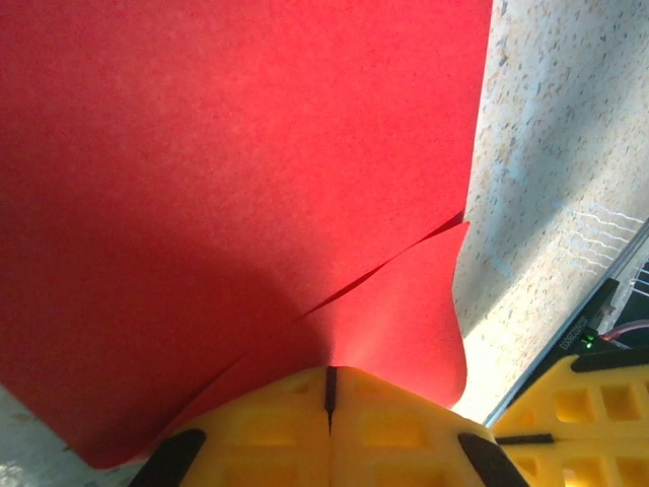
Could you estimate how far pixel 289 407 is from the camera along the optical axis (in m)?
0.071

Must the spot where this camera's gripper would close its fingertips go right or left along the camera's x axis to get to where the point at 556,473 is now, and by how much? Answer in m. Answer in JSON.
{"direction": "right", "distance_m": 0.064}

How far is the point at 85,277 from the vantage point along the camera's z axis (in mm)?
47

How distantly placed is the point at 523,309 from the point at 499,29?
0.520 feet

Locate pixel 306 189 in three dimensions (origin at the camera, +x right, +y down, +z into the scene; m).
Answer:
(-0.003, -0.009, 0.065)

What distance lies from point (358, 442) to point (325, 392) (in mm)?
16

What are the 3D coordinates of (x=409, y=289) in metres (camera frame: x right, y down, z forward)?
(0.022, 0.012, 0.103)

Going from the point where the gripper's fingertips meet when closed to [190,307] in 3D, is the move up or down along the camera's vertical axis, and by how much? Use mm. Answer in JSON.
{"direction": "up", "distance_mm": 24}

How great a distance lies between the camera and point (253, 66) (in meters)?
0.050

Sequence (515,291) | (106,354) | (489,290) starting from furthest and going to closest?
1. (515,291)
2. (489,290)
3. (106,354)

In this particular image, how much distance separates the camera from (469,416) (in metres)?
0.221

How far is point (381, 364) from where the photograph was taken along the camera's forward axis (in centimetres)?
11.0

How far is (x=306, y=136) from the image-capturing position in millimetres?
60

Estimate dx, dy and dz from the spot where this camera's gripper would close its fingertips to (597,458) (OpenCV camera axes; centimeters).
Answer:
(7.3, 2.4, 1.3)

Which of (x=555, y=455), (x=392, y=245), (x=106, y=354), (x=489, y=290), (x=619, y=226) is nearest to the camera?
(x=106, y=354)

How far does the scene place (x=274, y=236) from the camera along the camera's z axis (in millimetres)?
65

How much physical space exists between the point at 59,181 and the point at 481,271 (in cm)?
12.9

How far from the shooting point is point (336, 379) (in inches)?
3.16

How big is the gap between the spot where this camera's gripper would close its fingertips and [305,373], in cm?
1.2

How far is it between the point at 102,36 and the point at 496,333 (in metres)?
0.191

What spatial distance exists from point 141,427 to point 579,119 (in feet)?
0.544

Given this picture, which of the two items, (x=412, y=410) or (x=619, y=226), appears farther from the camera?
(x=619, y=226)

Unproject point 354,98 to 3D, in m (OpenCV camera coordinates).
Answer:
(0.005, -0.023, 0.063)

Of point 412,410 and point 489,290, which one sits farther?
point 489,290

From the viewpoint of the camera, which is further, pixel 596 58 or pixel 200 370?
pixel 596 58

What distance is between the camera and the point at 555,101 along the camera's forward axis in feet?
0.401

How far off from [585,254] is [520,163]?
17.8cm
